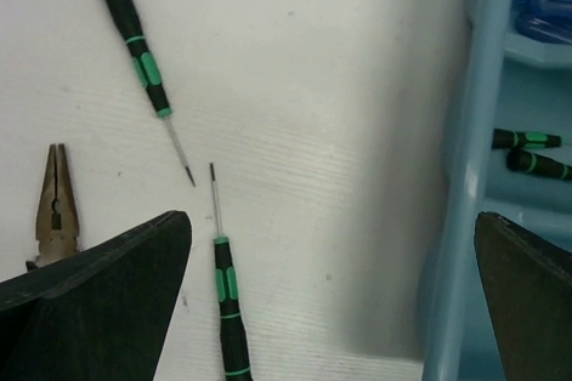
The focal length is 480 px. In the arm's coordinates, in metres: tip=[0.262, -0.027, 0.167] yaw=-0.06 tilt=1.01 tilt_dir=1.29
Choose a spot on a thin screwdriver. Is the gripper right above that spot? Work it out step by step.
Thin screwdriver: pixel (522, 161)
Spot straight below the gripper: (257, 215)
Error right in the image: about 0.199 m
Error up in the image: about 0.038 m
Image right, in the arm's axes = (cos(yaw), sin(yaw)) = (cos(-0.06), sin(-0.06)) = (0.998, -0.060)
Image up, in the arm's axes = (-sin(yaw), cos(yaw)) = (0.060, 0.998)
Move = error right * image right + error up * image up = 0.199 * (0.998, -0.060) + 0.038 * (0.060, 0.998) = (0.201, 0.026) m
Goal = tip + move = (0.262, -0.027) + (0.201, 0.026) = (0.463, -0.001) m
Distance to move = sqrt(0.201^2 + 0.026^2) = 0.203 m
Lined up (within 0.02 m)? 0.203 >= 0.02, so no
